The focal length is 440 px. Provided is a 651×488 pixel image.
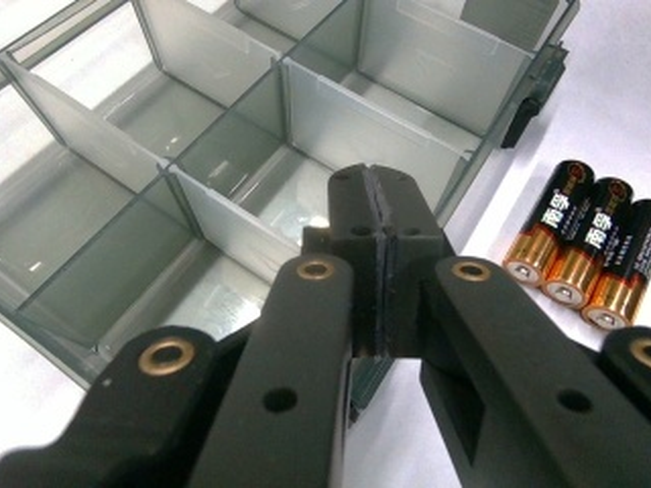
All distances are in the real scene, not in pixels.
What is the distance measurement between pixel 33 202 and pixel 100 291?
0.061 meters

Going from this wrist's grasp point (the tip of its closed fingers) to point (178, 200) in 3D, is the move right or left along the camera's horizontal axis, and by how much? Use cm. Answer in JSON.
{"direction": "left", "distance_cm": 5.0}

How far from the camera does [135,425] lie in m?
0.046

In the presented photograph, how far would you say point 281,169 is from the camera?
0.165 m

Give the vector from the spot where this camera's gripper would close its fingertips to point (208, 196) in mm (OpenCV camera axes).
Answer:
(-38, -7, 4)

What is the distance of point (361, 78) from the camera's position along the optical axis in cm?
18.6

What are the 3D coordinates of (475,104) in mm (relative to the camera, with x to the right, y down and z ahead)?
(56, -52, 163)

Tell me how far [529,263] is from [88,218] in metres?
0.148

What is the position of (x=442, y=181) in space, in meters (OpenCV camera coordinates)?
(0.035, -0.019, 0.131)

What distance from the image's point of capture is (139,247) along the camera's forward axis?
12.4 cm

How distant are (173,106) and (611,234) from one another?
0.166 metres

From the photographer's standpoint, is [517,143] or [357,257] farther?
[517,143]

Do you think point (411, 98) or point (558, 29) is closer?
point (558, 29)

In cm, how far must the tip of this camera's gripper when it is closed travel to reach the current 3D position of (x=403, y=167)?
3.9

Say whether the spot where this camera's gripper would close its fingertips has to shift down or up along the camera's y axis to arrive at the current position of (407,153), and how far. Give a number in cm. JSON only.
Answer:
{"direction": "up", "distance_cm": 2.2}

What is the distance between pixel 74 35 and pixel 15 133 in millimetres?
48

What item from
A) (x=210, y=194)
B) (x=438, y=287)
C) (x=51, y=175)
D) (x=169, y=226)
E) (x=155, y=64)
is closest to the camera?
(x=438, y=287)

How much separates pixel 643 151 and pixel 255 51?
0.519 ft

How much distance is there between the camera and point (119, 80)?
18.0 cm

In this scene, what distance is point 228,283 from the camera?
0.474ft

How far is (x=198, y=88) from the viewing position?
17.7cm

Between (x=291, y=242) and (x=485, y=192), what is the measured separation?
0.092m

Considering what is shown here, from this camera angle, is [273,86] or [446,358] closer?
[446,358]

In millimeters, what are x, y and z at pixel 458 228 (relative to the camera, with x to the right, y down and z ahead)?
(48, -5, 157)

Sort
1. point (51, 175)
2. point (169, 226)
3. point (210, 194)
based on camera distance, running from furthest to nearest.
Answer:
point (51, 175), point (169, 226), point (210, 194)

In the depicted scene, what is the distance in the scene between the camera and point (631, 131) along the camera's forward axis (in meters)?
0.179

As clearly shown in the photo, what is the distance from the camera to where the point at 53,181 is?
0.160 metres
